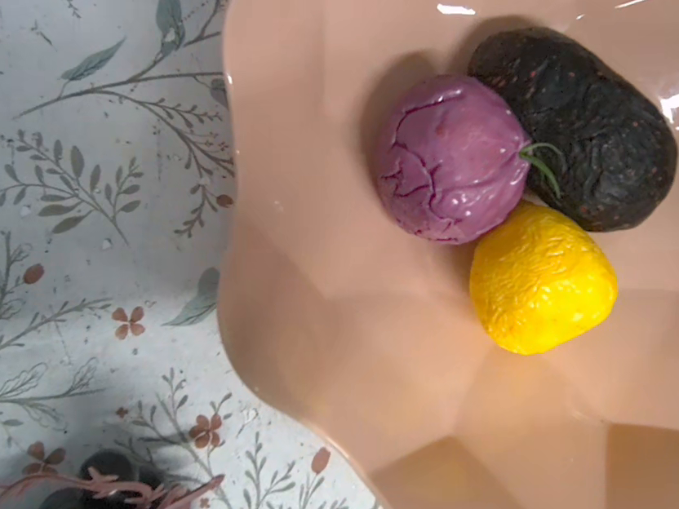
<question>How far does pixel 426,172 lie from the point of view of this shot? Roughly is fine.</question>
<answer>190 mm.</answer>
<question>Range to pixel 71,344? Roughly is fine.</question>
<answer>210 mm.</answer>
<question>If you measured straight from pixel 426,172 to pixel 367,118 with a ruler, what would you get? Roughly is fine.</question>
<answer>45 mm.</answer>
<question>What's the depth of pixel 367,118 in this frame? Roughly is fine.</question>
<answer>222 mm.</answer>
